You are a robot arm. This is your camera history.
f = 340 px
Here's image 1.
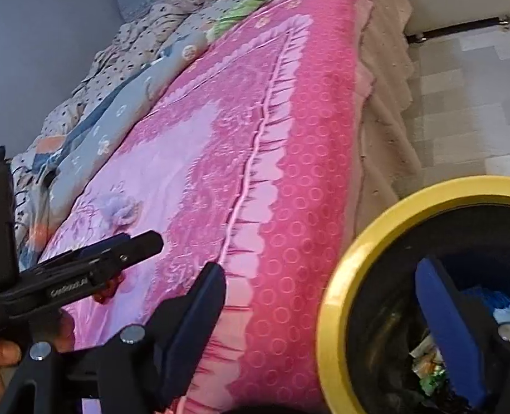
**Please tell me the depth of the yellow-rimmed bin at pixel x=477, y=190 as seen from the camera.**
The yellow-rimmed bin at pixel x=477, y=190 has a depth from the camera of 263 mm.

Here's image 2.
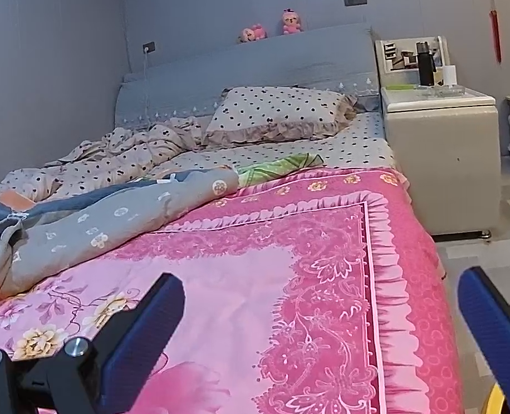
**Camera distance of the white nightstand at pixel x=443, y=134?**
Along the camera's viewing axis, the white nightstand at pixel x=443, y=134 is 1119 mm out.

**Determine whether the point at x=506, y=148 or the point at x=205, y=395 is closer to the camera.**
Weighing the point at x=506, y=148 against the point at x=205, y=395 for camera distance, the nearer is the point at x=205, y=395.

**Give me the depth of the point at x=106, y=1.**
The picture puts the point at x=106, y=1 at a depth of 2342 mm.

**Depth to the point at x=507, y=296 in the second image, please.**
From the lens, the point at x=507, y=296 in the second image is about 887 mm away.

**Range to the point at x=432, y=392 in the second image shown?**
In camera coordinates, the point at x=432, y=392 in the second image shown has a depth of 252 mm.

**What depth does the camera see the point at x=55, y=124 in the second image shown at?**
The estimated depth of the point at x=55, y=124 in the second image shown from the camera is 2009 mm.

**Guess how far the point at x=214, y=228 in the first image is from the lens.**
The z-distance from the camera to the point at x=214, y=228 in the first image is 384 mm.

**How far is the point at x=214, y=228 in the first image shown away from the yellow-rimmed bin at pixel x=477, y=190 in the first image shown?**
Taking depth into account, the point at x=214, y=228 in the first image shown and the yellow-rimmed bin at pixel x=477, y=190 in the first image shown are 276 mm apart.

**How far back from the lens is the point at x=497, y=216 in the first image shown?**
Along the camera's viewing axis, the point at x=497, y=216 in the first image shown is 261 mm out.

